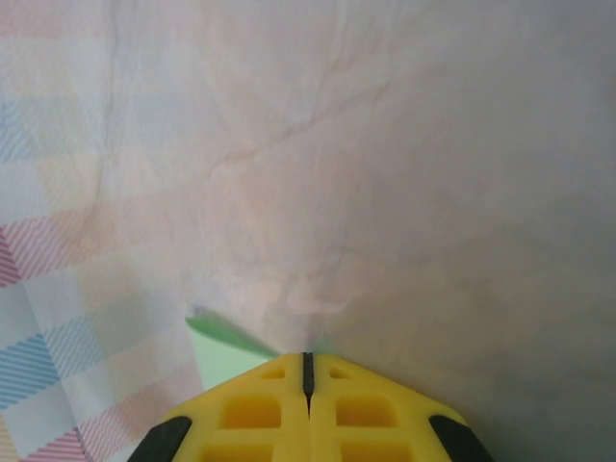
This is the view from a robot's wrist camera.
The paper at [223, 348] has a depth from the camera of 12.9 centimeters.
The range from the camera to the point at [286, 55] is 7.1 centimeters.
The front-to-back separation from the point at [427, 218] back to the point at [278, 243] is 2.9 centimeters.
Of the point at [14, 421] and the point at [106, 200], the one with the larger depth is the point at [14, 421].
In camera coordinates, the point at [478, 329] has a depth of 6.0 centimeters.
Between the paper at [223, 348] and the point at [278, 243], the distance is 5.8 centimeters.
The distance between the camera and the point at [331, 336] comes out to 8.7 centimeters.
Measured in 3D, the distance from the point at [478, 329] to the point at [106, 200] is 16.2 centimeters.
